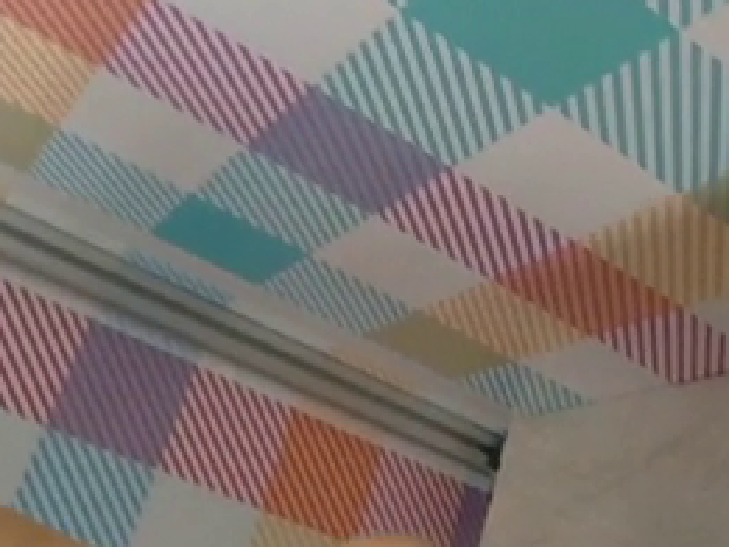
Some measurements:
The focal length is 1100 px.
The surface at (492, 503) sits 88.2cm from the camera.
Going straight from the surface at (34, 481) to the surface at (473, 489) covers 37.2cm.
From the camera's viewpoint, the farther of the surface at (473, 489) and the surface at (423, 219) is the surface at (473, 489).
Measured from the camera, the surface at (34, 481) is 79.7cm away.
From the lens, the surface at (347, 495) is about 91.0cm away.
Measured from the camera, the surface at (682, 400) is 73.3cm away.
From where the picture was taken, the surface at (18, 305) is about 82.3cm away.
